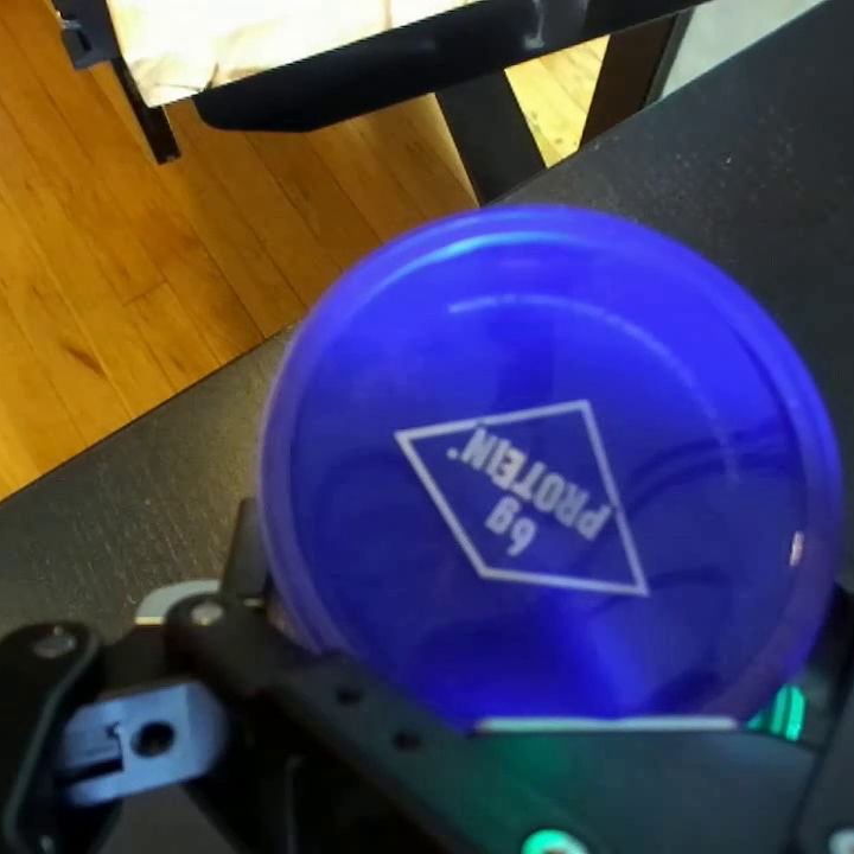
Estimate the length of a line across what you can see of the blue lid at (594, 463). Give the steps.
Real span ~ 9.0 cm
Edge pixels: (260, 469), (837, 460)
Span in pixels = sqrt((837 - 260)**2 + (469 - 460)**2) = 577 px
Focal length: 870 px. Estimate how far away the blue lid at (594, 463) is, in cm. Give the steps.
Depth = focal length * real span / span in pixels = 870 * 9.0 / 577 = 13.6 cm
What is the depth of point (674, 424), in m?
0.14
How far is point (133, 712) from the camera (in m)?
0.11
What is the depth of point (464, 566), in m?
0.14
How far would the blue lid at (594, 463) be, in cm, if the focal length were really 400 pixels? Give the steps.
Depth = focal length * real span / span in pixels = 400 * 9.0 / 577 = 6.2 cm
